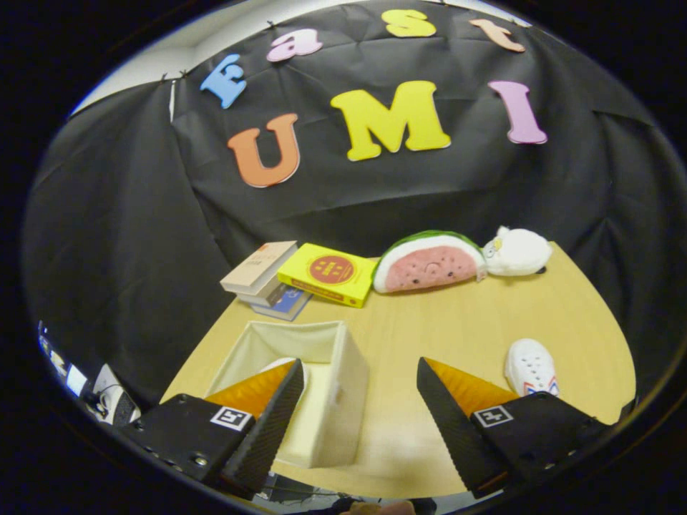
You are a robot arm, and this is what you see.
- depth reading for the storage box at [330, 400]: 8.8 in
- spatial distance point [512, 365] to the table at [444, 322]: 7.9 in
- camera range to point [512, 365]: 10.7 in
